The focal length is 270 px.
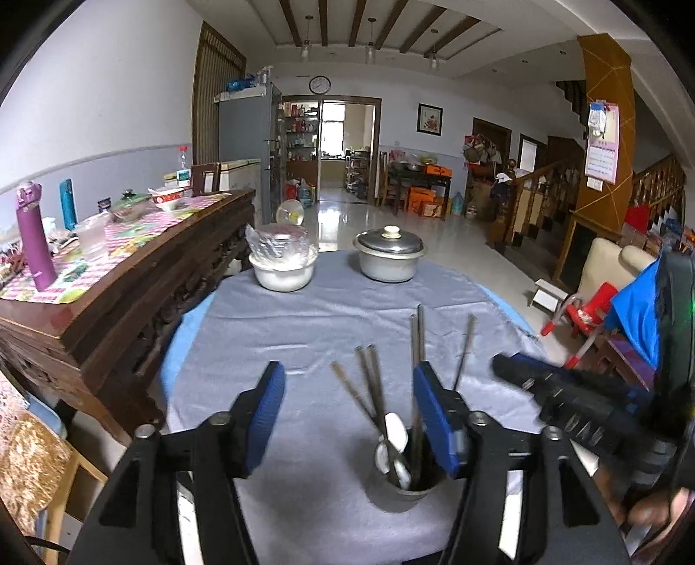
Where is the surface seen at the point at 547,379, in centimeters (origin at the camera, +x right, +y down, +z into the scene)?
(11.8, 4.8, 11.9)

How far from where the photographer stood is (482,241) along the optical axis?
10.769 feet

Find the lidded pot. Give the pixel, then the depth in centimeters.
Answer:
(389, 256), 70.0 centimeters

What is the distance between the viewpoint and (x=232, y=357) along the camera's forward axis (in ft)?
1.536

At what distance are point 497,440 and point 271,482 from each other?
0.324 meters

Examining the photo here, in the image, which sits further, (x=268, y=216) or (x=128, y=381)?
(x=268, y=216)

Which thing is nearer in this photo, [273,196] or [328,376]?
[328,376]

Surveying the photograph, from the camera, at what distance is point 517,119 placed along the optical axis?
12.181ft

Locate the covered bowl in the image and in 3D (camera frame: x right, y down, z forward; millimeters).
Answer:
[282,265], at (-154, -78, 629)

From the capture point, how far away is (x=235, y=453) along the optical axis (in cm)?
6.0

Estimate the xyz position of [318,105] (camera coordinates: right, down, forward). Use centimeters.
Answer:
(-50.1, -339.7, 380.4)

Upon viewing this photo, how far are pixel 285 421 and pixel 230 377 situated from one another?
135mm

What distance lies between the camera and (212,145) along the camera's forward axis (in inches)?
92.93

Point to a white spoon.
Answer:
[395, 435]

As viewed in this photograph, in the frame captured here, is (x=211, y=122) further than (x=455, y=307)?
Yes

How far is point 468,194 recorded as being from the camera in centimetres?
456.9

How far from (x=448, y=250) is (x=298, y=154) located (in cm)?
323.2

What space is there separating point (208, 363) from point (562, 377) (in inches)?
20.31

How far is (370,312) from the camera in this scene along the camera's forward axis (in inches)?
24.62

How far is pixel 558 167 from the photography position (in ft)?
7.893
